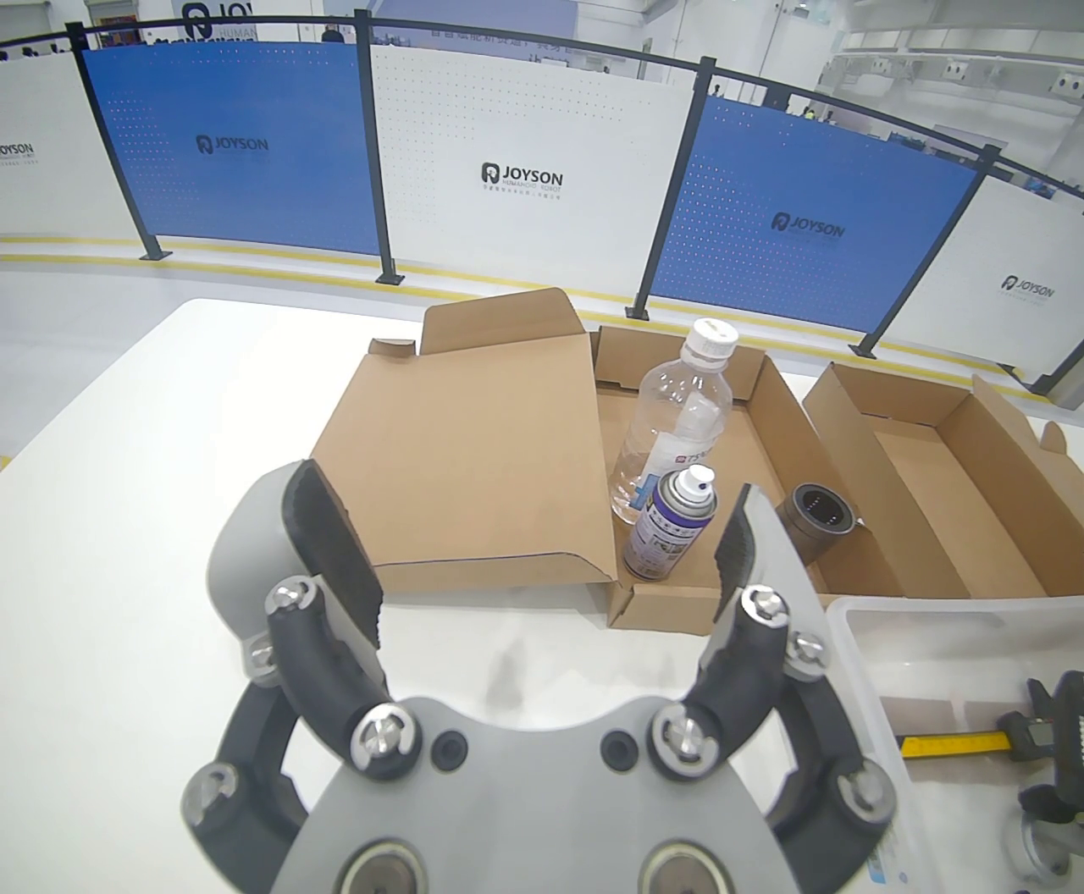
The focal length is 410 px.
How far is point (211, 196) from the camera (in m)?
2.072
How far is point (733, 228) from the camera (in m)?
2.025
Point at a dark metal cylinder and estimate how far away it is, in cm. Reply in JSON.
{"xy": [815, 513], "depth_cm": 32.5}
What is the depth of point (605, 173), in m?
1.897
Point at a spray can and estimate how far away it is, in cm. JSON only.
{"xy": [679, 510], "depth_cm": 26.7}
